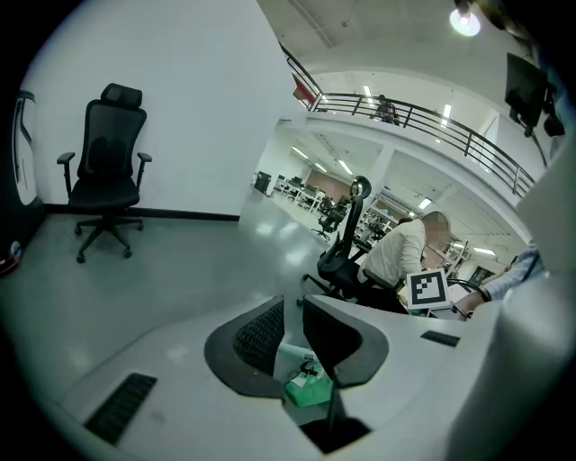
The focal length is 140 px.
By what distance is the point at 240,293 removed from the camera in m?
0.961

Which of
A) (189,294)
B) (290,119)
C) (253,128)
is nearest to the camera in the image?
(189,294)

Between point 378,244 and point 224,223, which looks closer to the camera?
point 378,244

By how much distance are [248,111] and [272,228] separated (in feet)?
5.799

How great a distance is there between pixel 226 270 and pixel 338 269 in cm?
91.7

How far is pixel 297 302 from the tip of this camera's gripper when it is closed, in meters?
1.177

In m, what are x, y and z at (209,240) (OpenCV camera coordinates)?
(-0.844, 0.111, 1.301)

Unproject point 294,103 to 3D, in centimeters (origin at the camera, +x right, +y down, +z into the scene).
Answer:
(12.2, -313.6, 264.8)

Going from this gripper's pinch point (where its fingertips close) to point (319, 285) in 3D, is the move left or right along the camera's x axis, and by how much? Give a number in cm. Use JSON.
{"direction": "right", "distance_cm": 29.8}

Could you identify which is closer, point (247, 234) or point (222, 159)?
point (222, 159)

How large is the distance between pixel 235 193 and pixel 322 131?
285.5 cm

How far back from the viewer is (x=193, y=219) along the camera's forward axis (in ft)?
4.786

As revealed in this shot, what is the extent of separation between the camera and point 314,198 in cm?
508.7

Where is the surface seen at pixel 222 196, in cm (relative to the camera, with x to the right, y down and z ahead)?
(-84.4, -42.4, 158.5)

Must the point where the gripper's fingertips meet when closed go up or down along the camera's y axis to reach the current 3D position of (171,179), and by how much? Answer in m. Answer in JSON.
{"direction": "up", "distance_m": 0.566}

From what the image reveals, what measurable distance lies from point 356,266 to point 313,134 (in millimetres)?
3973

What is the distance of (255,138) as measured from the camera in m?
1.404

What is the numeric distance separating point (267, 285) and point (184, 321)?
711mm

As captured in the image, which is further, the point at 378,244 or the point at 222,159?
the point at 222,159

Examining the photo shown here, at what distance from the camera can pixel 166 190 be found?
108.9 centimetres

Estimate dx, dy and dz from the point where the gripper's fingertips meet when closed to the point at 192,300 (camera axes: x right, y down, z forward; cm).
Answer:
(-63.7, 39.8, 59.8)

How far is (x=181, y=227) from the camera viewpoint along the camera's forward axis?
1236mm

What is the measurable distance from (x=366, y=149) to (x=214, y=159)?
3.345 metres

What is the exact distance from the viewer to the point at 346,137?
275.8cm

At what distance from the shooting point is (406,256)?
64.1cm

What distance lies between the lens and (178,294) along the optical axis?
681mm

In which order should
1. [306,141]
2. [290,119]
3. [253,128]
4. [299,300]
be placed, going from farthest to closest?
[306,141] → [290,119] → [253,128] → [299,300]
